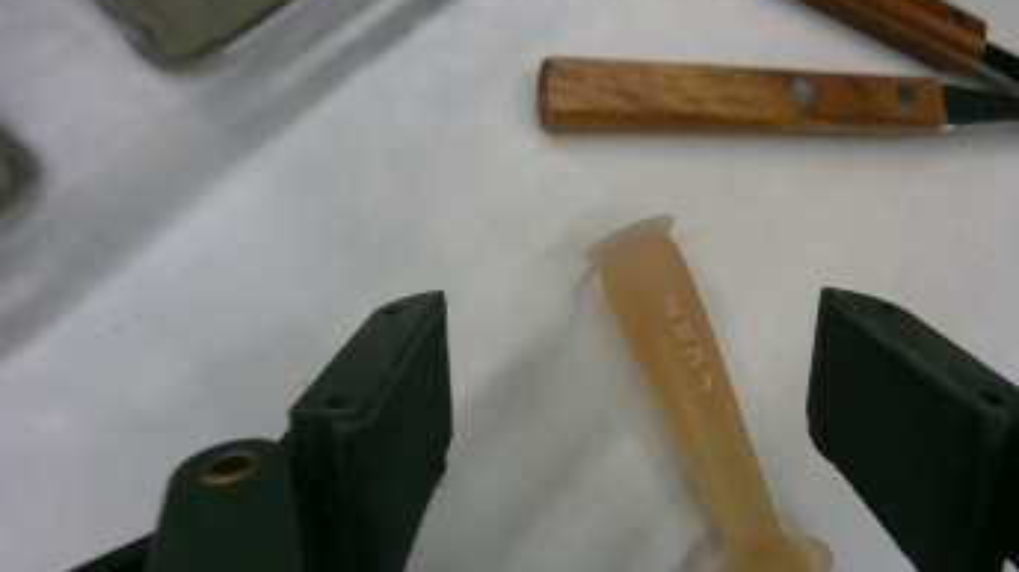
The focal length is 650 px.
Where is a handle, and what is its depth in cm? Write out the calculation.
Location: (614, 96)
Endpoints: (540, 96), (940, 96)
Size in the image = 940 − 540 = 400 px
Actual size ≈ 9.7 cm
Depth = focal length × actual size / size in the image = 650 × 9.7 / 400 = 15.8 cm
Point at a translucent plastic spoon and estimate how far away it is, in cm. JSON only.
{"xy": [774, 561], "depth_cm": 12.4}
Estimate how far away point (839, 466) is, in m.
0.095
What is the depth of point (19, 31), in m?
0.143
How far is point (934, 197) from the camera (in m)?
0.163
